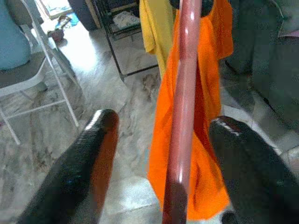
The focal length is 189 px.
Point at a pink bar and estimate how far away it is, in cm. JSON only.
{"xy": [184, 93], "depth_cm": 10.2}
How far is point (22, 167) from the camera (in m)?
1.075
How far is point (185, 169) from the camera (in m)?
0.088
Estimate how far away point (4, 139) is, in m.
1.251
